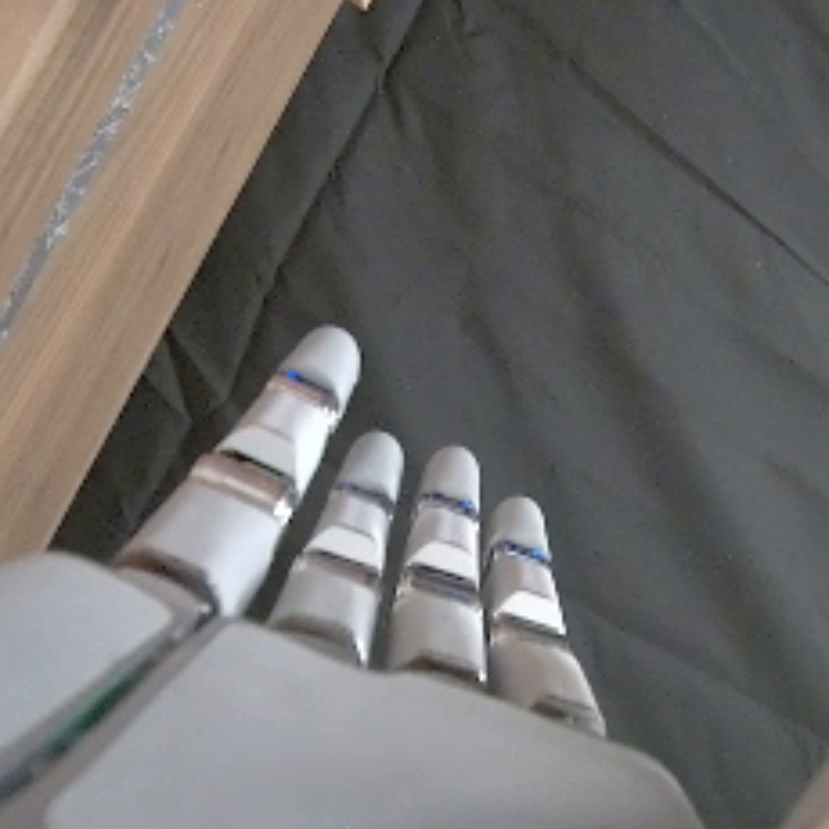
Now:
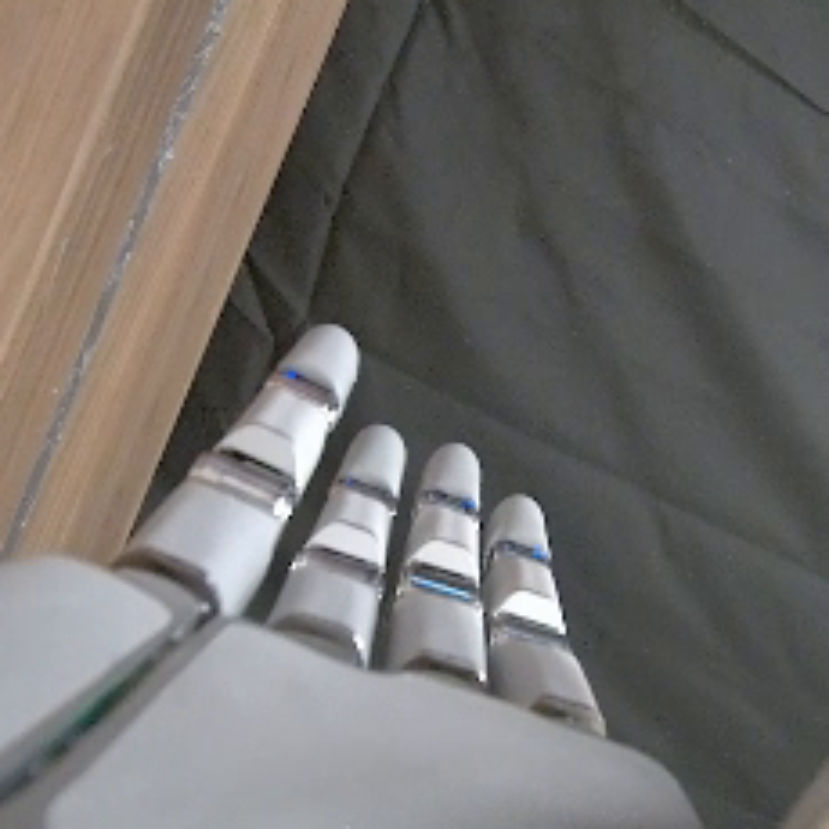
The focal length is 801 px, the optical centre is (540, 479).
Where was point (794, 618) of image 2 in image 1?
[728, 742]
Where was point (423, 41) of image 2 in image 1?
[374, 132]
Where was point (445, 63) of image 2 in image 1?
[395, 155]
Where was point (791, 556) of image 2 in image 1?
[726, 677]
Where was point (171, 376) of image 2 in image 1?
[67, 454]
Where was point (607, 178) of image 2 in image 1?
[554, 281]
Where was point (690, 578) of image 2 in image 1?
[621, 694]
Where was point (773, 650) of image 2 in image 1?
[704, 775]
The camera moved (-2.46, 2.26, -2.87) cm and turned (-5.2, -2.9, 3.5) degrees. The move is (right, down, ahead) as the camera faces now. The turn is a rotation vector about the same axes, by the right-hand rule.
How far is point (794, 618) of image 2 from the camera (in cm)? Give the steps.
In image 1: (728, 742)
Lens distortion: small, but non-square pixels can throw off triangulation
Depth ≈ 85.2 cm
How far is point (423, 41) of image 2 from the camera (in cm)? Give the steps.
In image 1: (374, 132)
Lens distortion: small, but non-square pixels can throw off triangulation
Depth ≈ 69.1 cm
